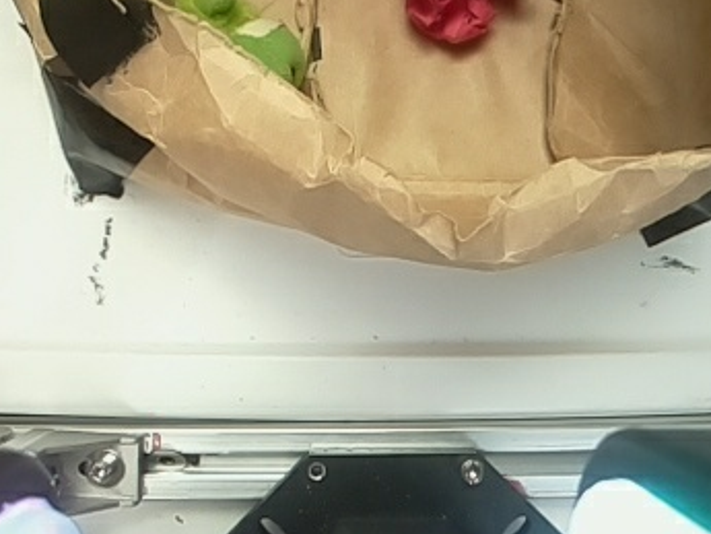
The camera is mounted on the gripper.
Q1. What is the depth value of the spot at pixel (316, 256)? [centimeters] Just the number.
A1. 29

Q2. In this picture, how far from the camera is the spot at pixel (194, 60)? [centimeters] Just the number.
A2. 16

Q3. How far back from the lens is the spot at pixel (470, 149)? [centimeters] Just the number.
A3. 29

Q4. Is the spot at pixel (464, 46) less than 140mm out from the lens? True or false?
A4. false

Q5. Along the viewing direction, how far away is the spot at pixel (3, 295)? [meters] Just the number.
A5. 0.28

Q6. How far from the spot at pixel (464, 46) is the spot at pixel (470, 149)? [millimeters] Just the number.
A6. 45

